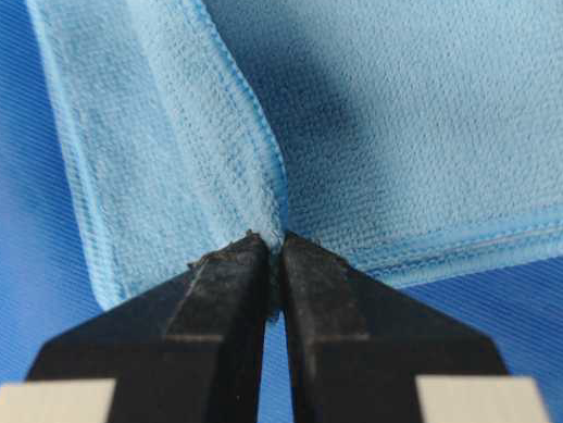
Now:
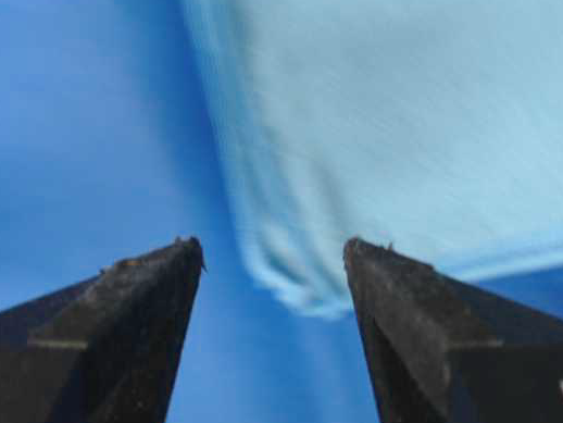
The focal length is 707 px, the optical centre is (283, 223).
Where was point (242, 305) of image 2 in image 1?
hidden
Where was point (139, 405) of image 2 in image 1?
on the gripper
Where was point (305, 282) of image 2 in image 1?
hidden
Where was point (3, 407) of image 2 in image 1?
on the gripper
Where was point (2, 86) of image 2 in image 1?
out of view
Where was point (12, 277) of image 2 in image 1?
out of view
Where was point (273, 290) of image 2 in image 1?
hidden
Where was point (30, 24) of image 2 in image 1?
out of view
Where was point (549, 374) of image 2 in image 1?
on the gripper
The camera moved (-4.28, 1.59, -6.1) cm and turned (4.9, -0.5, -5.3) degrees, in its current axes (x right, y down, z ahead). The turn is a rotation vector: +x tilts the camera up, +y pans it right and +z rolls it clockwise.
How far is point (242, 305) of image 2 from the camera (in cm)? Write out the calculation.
In image 1: hidden, so can't triangulate
Estimated depth ≈ 27.0 cm
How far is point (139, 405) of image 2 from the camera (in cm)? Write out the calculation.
In image 1: it moves with the camera, so can't triangulate
Estimated depth ≈ 12.0 cm
